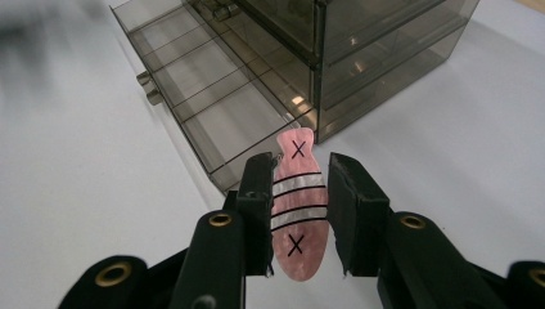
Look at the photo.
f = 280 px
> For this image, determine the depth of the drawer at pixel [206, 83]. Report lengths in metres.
about 0.238 metres
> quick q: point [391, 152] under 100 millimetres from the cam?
no
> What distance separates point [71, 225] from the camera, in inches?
about 7.4 inches
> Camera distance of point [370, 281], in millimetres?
about 148 millimetres
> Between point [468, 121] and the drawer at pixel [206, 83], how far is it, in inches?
about 7.9 inches
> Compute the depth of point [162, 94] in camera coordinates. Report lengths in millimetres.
about 195 millimetres
